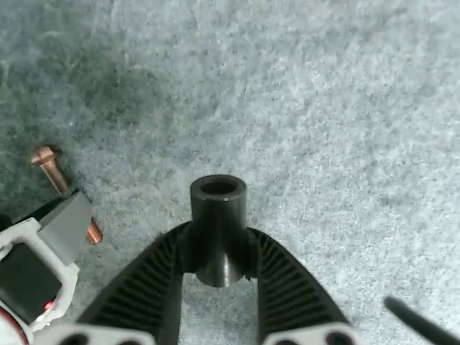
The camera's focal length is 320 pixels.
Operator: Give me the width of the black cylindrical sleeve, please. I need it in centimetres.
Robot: 2.2
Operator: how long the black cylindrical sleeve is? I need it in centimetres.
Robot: 4.0
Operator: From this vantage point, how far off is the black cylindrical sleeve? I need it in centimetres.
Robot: 10.4
